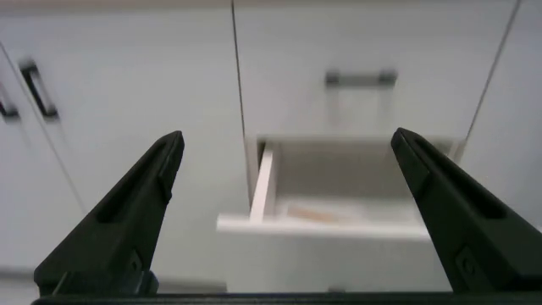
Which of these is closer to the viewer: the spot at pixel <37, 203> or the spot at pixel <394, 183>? the spot at pixel <394, 183>
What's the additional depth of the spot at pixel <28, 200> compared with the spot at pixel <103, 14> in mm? ~270 mm
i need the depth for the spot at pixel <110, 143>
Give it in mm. ~525 mm
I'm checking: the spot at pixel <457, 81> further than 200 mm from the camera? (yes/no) yes
